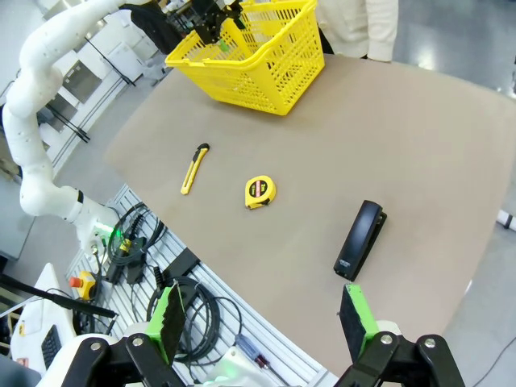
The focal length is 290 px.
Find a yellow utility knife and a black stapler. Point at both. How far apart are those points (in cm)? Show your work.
Yellow utility knife: at (203, 148), depth ~ 70.8 cm
Black stapler: at (366, 227), depth ~ 39.0 cm
Offset across the image ~ 33.1 cm
Depth offset = 70.8 - 39.0 = 31.8 cm
Straight-line distance = sqrt(offset across the image**2 + depth offset**2) = sqrt(33.1**2 + 31.8**2) = 45.9 cm
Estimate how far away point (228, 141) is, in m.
0.692
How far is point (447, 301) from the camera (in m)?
0.328
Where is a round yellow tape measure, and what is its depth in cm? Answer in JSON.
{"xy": [260, 189], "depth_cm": 54.9}
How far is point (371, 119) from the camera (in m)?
0.529
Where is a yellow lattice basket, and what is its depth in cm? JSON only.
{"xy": [272, 60], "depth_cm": 51.4}
